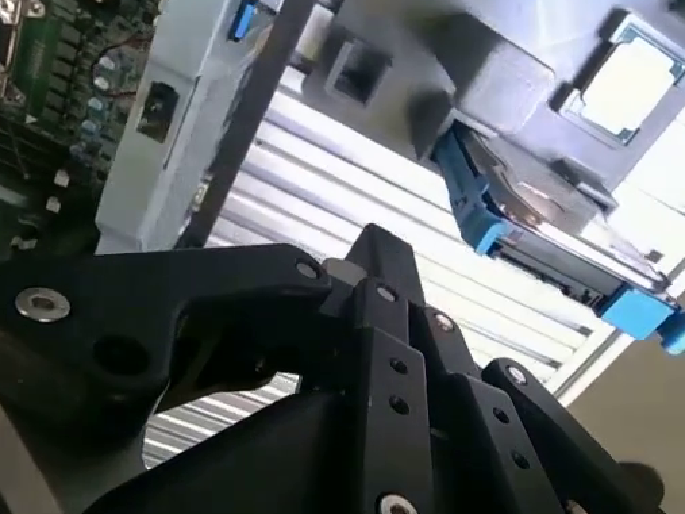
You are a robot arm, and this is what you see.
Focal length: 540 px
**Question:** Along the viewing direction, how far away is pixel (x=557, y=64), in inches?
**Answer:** 12.7 in

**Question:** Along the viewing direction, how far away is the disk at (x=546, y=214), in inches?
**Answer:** 9.1 in

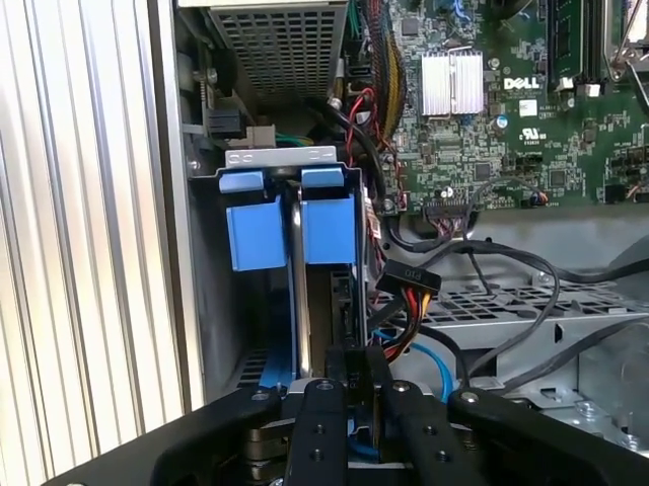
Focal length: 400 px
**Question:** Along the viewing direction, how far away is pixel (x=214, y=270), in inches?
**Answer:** 7.3 in

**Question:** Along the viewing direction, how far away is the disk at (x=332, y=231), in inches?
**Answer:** 6.4 in

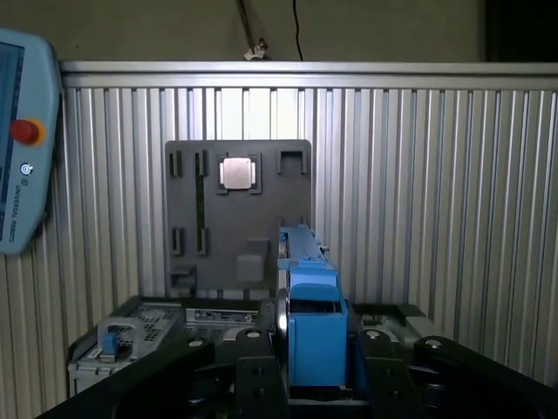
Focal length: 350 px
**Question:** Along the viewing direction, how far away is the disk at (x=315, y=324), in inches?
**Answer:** 4.9 in

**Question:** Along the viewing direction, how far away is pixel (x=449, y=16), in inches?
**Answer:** 45.7 in

